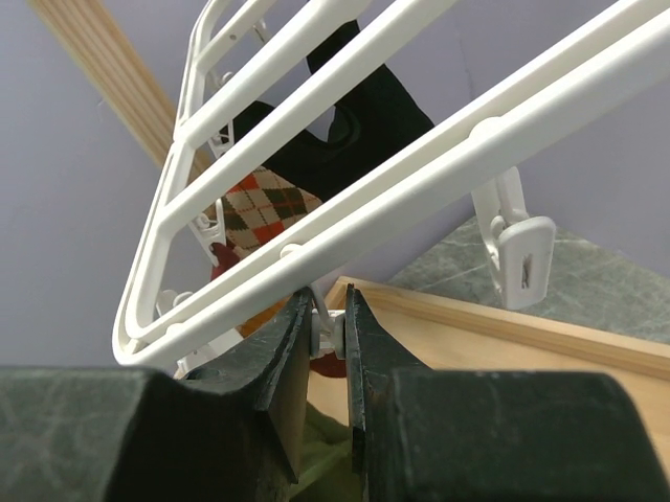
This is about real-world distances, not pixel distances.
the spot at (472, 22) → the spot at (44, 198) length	0.588 meters.
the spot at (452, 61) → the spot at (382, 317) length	0.411 meters.
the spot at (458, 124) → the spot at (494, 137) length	0.015 meters.
